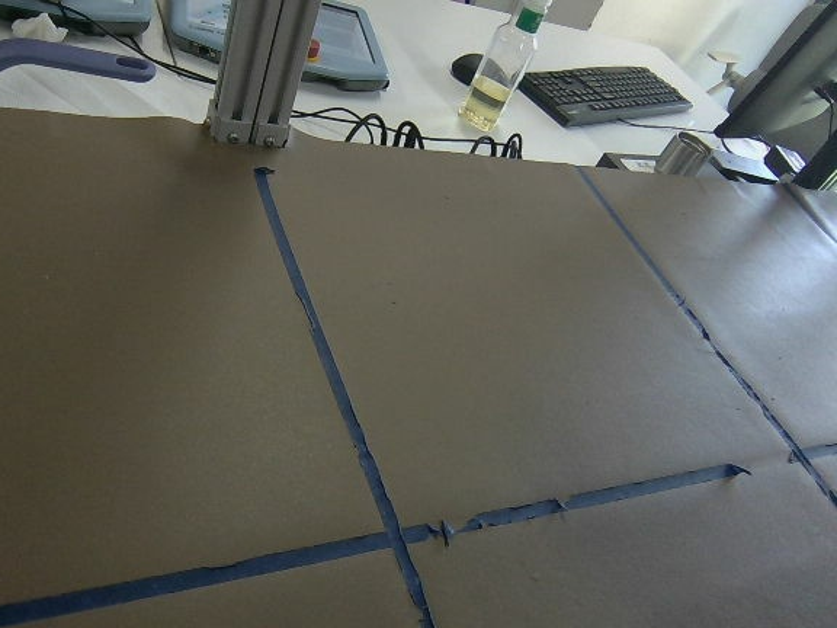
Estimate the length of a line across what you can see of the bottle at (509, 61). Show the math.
Actual size: about 5.9 cm
Edges: (487, 51), (525, 69)
Size in pixels = sqrt((525 - 487)^2 + (69 - 51)^2) = 42 px
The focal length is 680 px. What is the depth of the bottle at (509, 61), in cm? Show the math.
Depth = focal length * actual size / size in pixels = 680 * 5.9 / 42 = 95.5 cm
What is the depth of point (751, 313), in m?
0.707
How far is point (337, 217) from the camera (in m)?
0.579
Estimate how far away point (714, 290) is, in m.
0.713
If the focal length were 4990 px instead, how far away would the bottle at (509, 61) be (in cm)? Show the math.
Depth = focal length * actual size / size in pixels = 4990 * 5.9 / 42 = 701.0 cm
